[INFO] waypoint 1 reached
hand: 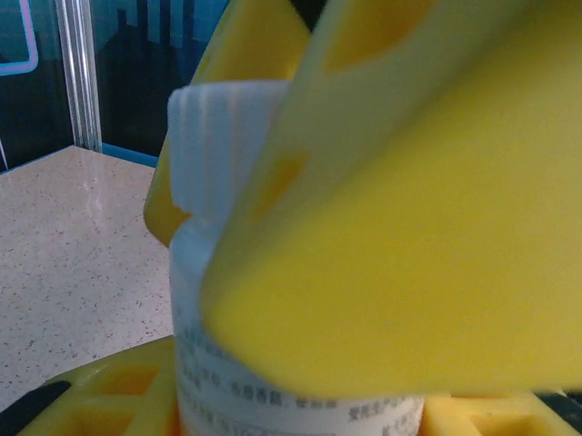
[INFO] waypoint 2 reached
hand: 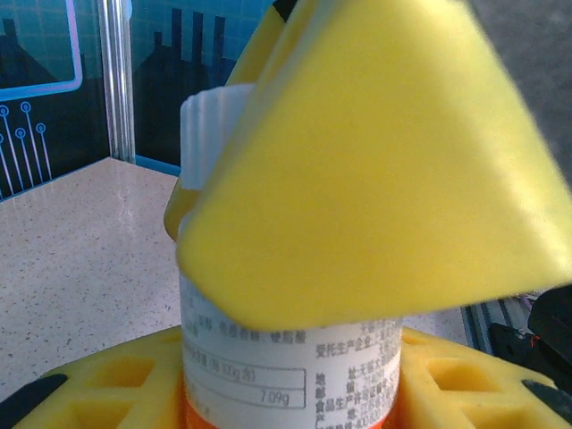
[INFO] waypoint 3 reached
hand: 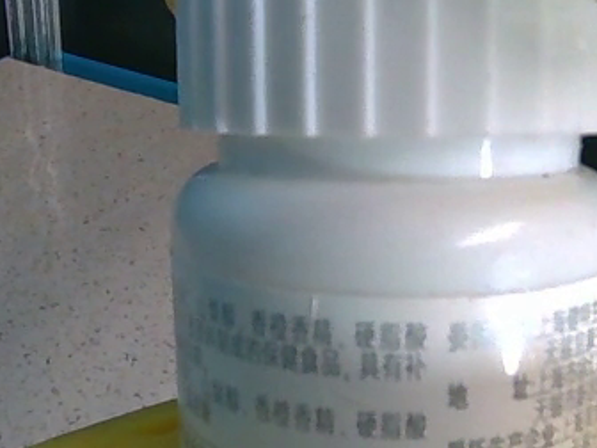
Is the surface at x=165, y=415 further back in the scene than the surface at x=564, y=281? yes
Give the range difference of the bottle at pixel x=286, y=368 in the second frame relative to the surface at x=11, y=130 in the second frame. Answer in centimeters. -49.7 centimeters
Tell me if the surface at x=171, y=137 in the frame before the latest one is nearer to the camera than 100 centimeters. yes
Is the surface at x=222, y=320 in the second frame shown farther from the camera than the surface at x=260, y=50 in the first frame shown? no
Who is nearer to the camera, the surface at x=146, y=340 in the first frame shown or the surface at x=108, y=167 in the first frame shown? the surface at x=146, y=340 in the first frame shown
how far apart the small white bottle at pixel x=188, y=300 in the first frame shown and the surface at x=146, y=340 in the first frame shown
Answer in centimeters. 35.2 centimeters
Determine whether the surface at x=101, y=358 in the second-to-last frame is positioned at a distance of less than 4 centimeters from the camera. no
